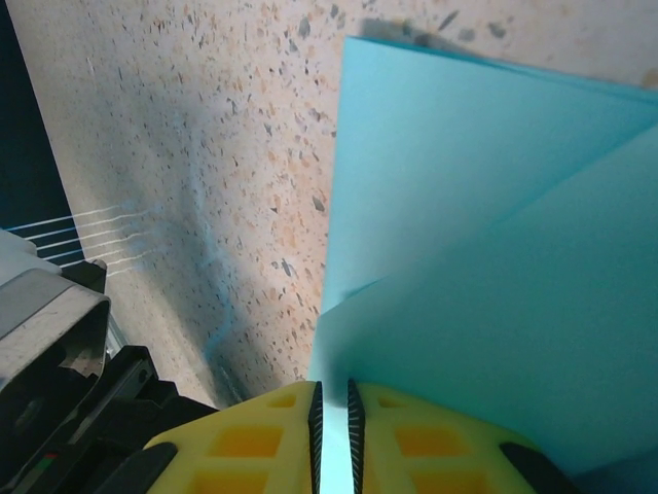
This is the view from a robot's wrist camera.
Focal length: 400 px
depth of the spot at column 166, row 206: 184 millimeters.
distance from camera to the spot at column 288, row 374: 131 millimeters.
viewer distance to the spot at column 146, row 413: 149 millimeters.
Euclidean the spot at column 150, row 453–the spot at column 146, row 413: 103 millimeters.
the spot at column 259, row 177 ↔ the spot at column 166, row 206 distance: 94 millimeters.
